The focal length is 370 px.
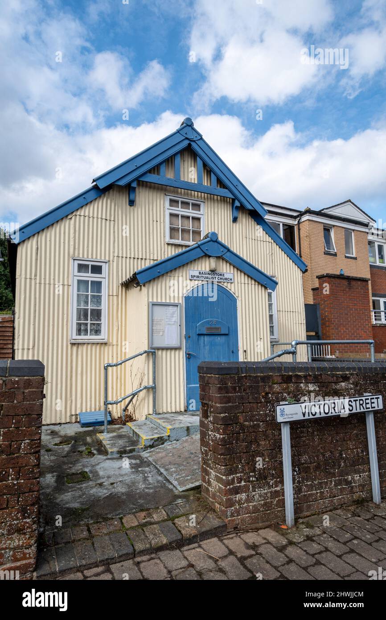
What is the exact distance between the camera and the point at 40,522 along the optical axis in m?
3.50

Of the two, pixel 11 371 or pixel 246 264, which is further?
pixel 246 264

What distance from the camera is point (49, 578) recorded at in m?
2.76

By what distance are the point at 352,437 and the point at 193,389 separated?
3.84m

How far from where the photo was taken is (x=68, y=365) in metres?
8.04

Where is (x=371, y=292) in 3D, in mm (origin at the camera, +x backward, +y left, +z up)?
(-18844, -9016, 865)

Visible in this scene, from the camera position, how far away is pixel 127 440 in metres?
6.06

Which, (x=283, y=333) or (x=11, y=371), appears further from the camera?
(x=283, y=333)

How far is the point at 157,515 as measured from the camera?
3.62m

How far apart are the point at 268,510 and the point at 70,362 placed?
18.4ft

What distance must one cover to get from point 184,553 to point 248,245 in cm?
870

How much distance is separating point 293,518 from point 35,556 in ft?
7.59

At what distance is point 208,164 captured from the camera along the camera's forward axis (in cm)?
1010

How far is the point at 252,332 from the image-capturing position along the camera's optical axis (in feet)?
27.9

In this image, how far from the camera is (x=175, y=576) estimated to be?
278cm

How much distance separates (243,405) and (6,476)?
2.10 m

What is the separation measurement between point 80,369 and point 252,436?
543 centimetres

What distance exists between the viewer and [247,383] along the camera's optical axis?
3.70 m

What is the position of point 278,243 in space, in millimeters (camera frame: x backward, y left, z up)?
(-11312, -2595, 2002)

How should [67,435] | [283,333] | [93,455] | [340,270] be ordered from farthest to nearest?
1. [340,270]
2. [283,333]
3. [67,435]
4. [93,455]

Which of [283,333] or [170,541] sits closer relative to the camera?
[170,541]

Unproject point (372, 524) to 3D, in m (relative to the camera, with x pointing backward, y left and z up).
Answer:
(-3.68, -1.77, -2.11)
